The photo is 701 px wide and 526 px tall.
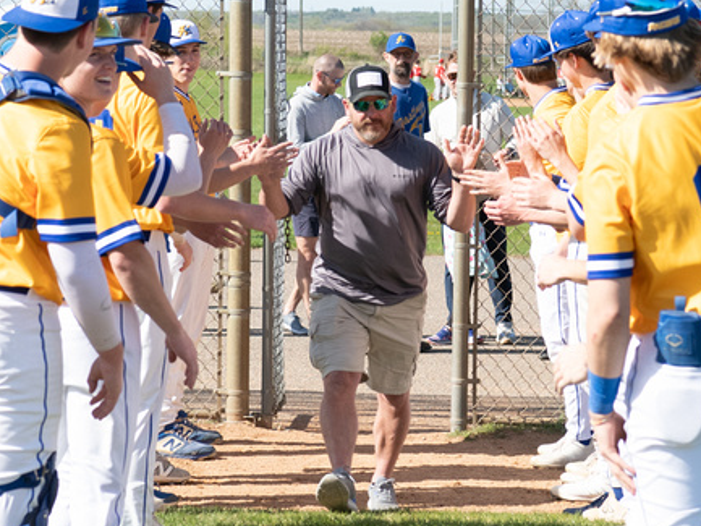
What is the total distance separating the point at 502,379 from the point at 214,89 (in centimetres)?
2746

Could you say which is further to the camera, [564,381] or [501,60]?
[501,60]

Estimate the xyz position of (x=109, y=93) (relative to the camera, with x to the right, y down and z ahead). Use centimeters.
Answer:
(-70, -49, 763)

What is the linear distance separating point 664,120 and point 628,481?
1.15m

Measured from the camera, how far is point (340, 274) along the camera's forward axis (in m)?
12.9

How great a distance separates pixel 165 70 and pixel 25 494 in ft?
7.13

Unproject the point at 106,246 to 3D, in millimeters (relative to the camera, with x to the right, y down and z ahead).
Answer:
(-704, -47, 7544)

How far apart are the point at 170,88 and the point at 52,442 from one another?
6.56 feet

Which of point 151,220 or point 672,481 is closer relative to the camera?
point 672,481

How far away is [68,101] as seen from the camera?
6.54 metres

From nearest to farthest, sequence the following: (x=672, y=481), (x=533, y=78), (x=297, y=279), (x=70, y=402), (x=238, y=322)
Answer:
(x=672, y=481) < (x=70, y=402) < (x=533, y=78) < (x=238, y=322) < (x=297, y=279)

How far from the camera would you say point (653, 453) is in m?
6.04

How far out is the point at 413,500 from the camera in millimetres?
13470

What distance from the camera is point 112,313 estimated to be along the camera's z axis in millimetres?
6736

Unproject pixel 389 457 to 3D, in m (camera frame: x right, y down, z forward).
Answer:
(0.19, 0.97, 13.09)

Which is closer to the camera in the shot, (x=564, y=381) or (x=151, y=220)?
(x=564, y=381)

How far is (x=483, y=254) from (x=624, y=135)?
47.6 feet

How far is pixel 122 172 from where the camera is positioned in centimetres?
771

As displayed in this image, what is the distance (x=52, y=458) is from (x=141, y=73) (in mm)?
2069

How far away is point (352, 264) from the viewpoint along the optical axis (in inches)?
508

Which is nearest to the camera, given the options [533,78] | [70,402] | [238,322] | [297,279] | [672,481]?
[672,481]

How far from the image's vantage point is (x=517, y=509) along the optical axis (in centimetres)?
1320

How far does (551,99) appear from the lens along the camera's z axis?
11.8 m
